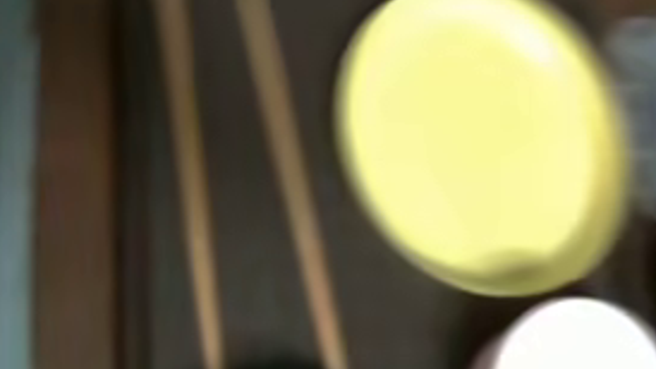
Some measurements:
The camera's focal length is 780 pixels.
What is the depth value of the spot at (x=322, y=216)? roughly 40 cm
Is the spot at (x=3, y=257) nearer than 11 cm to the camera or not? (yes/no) no
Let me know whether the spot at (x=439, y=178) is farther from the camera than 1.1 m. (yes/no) no
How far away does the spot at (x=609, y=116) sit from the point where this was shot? roughly 47 cm
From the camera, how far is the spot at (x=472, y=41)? roughly 47 cm
